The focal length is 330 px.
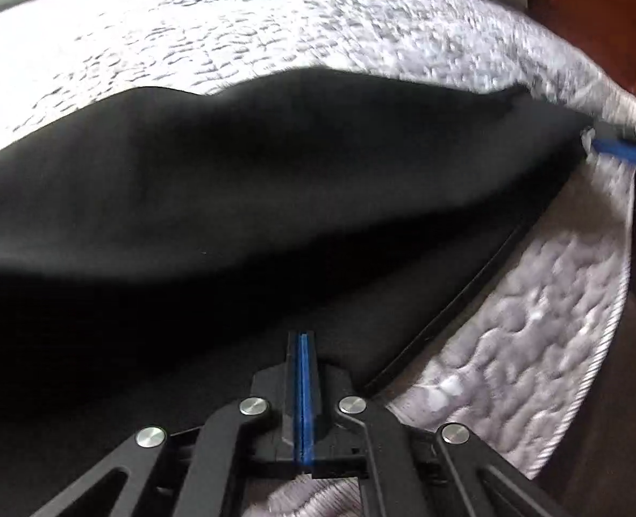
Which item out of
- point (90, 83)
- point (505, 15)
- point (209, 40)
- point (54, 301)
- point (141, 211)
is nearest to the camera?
point (54, 301)

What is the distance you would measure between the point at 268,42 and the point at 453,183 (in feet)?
0.712

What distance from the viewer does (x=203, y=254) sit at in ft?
0.456

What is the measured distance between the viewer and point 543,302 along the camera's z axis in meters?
0.181

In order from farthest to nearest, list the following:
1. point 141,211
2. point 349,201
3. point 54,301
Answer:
point 349,201 > point 141,211 > point 54,301

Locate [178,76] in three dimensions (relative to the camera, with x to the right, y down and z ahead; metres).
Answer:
(-0.112, -0.150, 0.224)

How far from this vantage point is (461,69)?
30.1 centimetres

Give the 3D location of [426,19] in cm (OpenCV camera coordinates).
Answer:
(16.0, -33.9, 36.3)

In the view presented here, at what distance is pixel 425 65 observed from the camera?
0.936ft

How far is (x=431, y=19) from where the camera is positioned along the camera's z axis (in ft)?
1.209

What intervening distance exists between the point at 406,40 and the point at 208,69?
0.746 feet

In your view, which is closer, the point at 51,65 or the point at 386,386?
the point at 386,386

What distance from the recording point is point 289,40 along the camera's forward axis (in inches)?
10.57

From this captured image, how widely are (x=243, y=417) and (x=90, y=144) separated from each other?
159 mm

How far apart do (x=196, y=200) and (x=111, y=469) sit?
125mm

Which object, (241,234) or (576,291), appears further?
(576,291)

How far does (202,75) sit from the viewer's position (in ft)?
0.744

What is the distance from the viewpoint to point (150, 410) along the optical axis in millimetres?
116

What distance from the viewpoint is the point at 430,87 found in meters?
0.231

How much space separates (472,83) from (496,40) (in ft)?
0.721

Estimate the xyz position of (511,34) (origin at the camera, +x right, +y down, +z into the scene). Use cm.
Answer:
(37.1, -41.5, 43.3)

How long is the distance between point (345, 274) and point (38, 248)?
152 mm
